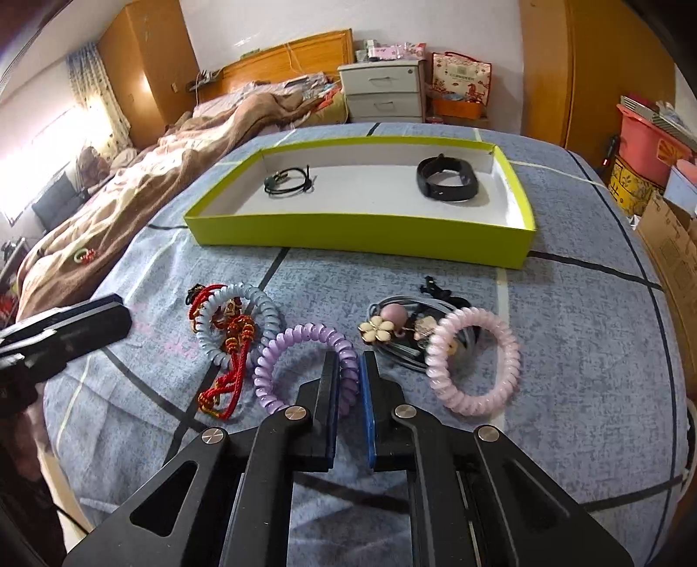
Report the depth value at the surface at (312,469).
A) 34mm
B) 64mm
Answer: B
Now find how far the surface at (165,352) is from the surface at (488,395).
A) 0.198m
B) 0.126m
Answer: A
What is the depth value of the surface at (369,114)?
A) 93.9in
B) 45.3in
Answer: B
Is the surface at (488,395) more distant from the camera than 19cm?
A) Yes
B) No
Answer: B
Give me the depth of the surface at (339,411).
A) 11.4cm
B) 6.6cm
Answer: A
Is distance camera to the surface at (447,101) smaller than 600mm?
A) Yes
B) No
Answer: B
